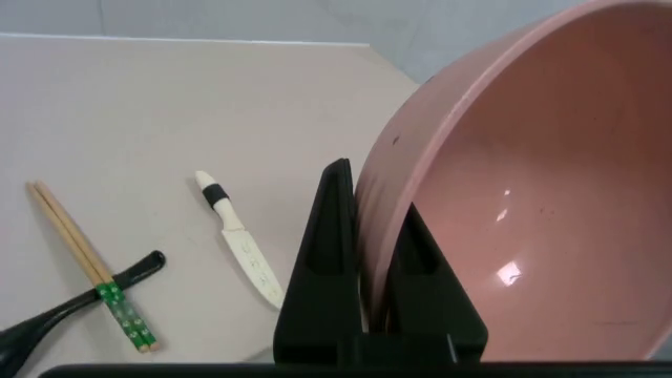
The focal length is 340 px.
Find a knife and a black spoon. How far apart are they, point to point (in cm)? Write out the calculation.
Knife: at (240, 244), depth ≈ 37.6 cm
Black spoon: at (63, 309), depth ≈ 26.9 cm
Offset across the image ≈ 11.8 cm
Depth offset = 37.6 - 26.9 = 10.7 cm
Distance = sqrt(offset across the image^2 + depth offset^2) = sqrt(11.8^2 + 10.7^2) = 15.9 cm
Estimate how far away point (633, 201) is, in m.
0.139
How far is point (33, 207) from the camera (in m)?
0.348
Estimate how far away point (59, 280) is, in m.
0.305
